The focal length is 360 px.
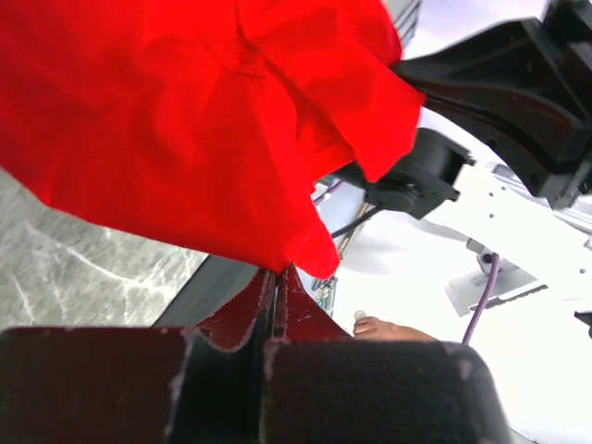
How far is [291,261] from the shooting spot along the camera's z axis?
13.6 cm

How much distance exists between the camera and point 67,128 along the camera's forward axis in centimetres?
13.9

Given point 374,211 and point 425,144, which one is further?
point 374,211

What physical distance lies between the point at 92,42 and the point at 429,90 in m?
0.18

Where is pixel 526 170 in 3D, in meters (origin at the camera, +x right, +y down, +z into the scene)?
(0.126, -0.029, 0.195)

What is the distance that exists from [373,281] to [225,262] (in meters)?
0.82

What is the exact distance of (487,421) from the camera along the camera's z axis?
0.095 ft

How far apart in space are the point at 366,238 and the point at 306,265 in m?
0.93

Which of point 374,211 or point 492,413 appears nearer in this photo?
point 492,413

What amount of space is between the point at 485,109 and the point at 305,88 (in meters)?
0.10

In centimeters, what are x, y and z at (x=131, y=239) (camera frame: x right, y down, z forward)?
(-10.0, 0.9, 22.1)

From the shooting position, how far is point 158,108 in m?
0.16

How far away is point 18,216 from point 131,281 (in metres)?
0.10

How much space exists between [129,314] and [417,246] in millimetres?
917

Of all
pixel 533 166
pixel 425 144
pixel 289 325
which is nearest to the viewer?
pixel 289 325

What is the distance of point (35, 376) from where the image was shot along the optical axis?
0.03m

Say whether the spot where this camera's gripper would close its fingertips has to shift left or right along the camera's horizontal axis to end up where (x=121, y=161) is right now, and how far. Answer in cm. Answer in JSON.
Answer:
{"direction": "left", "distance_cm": 6.6}

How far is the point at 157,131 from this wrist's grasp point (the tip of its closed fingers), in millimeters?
79

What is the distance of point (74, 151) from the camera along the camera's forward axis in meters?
0.14

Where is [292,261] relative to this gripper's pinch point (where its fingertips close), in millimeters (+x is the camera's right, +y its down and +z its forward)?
(5, -4, -11)

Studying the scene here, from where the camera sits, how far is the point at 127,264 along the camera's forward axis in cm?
22.8

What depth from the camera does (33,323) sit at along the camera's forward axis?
0.18m

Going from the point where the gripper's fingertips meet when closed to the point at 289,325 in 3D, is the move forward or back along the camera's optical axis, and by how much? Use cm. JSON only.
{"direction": "back", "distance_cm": 6.8}

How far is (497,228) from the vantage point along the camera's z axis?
0.36m

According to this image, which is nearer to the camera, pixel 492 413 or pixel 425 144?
pixel 492 413

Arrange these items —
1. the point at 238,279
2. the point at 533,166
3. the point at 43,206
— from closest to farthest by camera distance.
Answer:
the point at 43,206
the point at 533,166
the point at 238,279

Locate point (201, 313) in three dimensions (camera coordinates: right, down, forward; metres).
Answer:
(-0.089, 0.084, 0.343)
